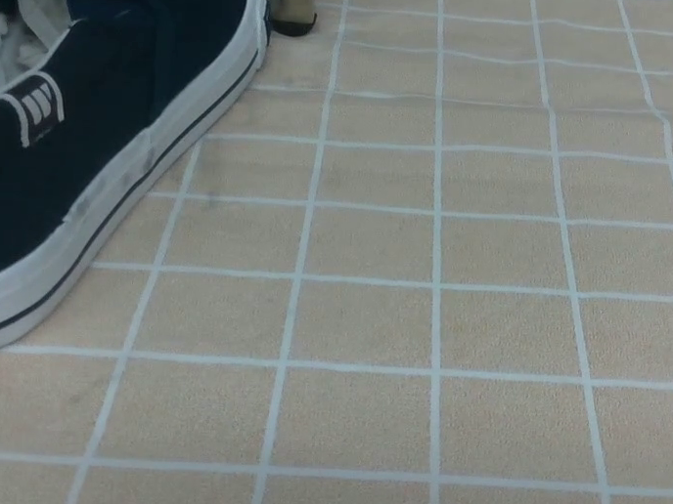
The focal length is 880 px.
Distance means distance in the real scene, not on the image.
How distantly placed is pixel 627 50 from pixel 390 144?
0.152 metres

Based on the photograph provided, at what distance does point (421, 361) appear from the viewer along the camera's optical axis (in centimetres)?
29.0

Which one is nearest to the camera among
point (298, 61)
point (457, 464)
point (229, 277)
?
point (457, 464)

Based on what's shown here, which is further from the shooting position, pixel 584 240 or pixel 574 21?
pixel 574 21

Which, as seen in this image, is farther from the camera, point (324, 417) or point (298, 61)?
point (298, 61)

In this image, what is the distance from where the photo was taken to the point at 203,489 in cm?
25.5

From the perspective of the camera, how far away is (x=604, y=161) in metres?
0.374

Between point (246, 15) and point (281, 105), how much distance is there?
41 millimetres

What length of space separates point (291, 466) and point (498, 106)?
214 mm

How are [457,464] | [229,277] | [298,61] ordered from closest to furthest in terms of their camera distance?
[457,464]
[229,277]
[298,61]

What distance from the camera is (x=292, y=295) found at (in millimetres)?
313

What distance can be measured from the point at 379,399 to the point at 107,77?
0.478 ft

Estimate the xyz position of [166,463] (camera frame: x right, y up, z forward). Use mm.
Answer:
(-49, -62, 261)

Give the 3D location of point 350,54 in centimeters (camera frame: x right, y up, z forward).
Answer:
(0.7, 9.8, 44.1)

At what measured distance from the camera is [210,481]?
0.843 feet

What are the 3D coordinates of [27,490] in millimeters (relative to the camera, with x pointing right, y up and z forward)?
(-86, -67, 255)

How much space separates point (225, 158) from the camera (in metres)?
0.374

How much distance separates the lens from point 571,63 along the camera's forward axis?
43.8 centimetres

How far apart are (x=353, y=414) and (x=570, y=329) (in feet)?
0.274

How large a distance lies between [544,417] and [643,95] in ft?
0.678

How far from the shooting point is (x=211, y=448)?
265mm

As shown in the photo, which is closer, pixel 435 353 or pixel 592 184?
pixel 435 353

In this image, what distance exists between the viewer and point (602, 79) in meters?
0.425
